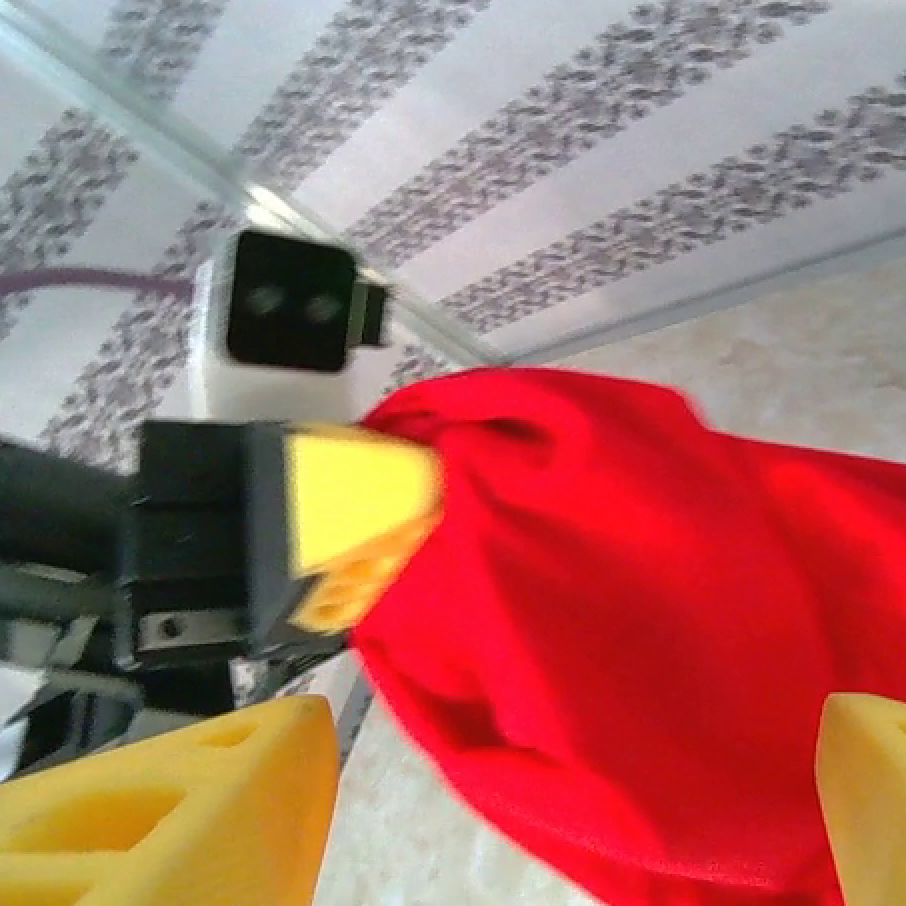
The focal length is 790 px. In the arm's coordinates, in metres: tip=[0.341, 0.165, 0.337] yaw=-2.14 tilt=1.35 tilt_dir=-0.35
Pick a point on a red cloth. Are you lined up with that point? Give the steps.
Red cloth: at (735, 609)
Going straight down, the gripper lands: right of the image
Offset right in the image ~ -0.019 m
Offset up in the image ~ 0.061 m
Image right, in the arm's axes = (cos(yaw), sin(yaw)) = (cos(-2.14), sin(-2.14)) = (-0.539, -0.842)
Image up, in the arm's axes = (-sin(yaw), cos(yaw)) = (0.842, -0.539)
Move = offset right * image right + offset up * image up = -0.019 * (-0.539, -0.842) + 0.061 * (0.842, -0.539) = (0.062, -0.017) m
Goal = tip + move = (0.341, 0.165) + (0.062, -0.017) = (0.403, 0.148) m
Distance to move = sqrt(0.062**2 + (-0.017)**2) = 0.064 m
Lined up (within 0.02 m)? 0.064 >= 0.02, so no
